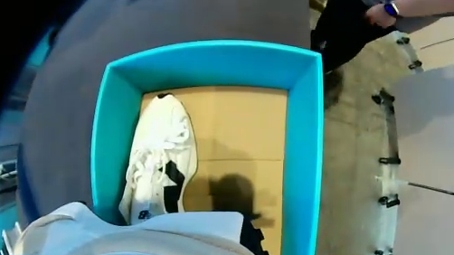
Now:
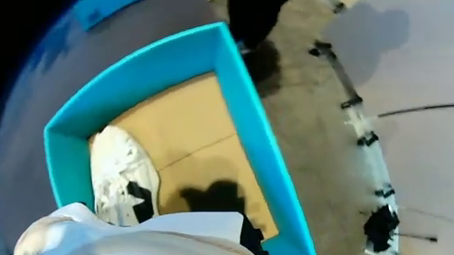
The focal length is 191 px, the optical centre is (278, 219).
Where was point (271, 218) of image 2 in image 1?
[280, 247]
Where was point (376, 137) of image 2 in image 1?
[398, 202]
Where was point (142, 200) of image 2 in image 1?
[174, 183]
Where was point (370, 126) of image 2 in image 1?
[397, 188]
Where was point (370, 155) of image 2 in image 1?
[385, 215]
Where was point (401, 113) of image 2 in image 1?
[430, 190]
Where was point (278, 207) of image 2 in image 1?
[291, 243]
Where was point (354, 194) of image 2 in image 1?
[354, 245]
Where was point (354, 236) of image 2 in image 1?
out of view
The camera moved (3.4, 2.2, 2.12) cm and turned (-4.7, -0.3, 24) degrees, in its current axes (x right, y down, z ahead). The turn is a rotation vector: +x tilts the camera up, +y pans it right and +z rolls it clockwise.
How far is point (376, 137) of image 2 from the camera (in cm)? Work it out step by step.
Same point in image 1: (398, 202)
Lens distortion: too large to triangulate
Depth ≈ 124.0 cm
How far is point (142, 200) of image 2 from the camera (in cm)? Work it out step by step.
Same point in image 1: (174, 183)
Lens distortion: too large to triangulate
Depth ≈ 23.0 cm
